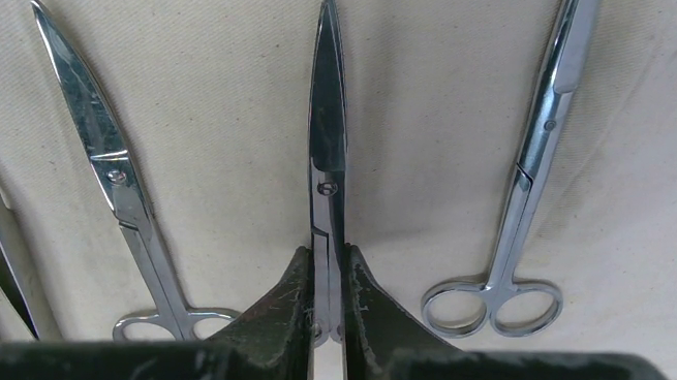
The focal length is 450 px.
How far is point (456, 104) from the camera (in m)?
0.12
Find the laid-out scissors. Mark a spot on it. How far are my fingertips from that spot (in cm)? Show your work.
Where the fingertips would meet: at (331, 253), depth: about 14.9 cm
Laid-out scissors: at (326, 176), depth: about 12.7 cm
Forward = object depth - fingertip depth = 12.7 - 14.9 = -2.2 cm
Right of the fingertips: about -0.1 cm
Down from the fingertips: about -2.5 cm
Total distance = sqrt(forward^2 + right^2 + down^2) = sqrt((-2.2)^2 + (-0.1)^2 + (-2.5)^2) = 3.3 cm
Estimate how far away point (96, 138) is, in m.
0.12
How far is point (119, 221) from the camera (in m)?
0.13
